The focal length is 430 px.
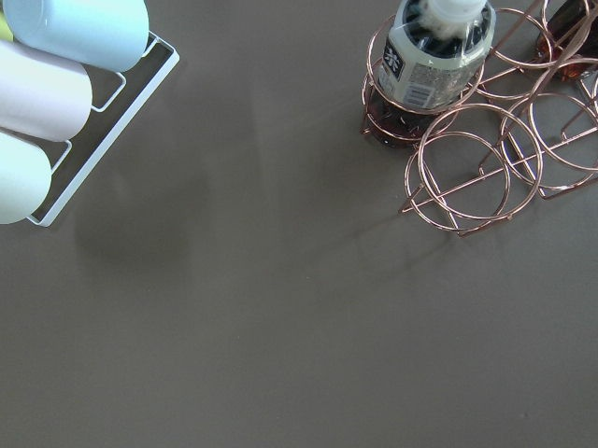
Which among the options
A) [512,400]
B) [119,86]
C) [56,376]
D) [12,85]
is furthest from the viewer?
[119,86]

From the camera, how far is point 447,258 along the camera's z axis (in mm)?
420

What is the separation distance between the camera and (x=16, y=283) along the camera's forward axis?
44.3 centimetres

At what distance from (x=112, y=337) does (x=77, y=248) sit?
0.098 meters

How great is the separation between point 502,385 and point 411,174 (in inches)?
8.50

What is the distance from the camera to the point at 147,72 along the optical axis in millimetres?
466

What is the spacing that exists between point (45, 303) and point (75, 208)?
101mm

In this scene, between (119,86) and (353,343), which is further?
(119,86)

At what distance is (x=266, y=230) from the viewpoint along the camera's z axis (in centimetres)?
43.5

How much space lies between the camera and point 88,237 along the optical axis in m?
0.446

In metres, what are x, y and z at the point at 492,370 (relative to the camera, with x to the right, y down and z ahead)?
(0.179, 0.133, 0.402)

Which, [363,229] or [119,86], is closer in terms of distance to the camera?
[363,229]

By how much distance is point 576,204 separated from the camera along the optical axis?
0.420 metres

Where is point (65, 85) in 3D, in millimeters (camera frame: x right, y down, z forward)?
(-190, -115, 353)

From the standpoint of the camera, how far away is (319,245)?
43.0 centimetres

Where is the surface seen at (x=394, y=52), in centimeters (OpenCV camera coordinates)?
(6.2, -11.2, 28.1)

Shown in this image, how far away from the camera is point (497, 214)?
14.58 inches

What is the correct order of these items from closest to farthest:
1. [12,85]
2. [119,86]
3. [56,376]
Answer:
1. [12,85]
2. [56,376]
3. [119,86]

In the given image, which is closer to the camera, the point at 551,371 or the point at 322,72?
the point at 551,371

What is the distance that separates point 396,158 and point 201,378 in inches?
11.39

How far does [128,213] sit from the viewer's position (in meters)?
0.447

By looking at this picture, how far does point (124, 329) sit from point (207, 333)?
0.274 ft

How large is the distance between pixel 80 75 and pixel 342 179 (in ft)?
0.826
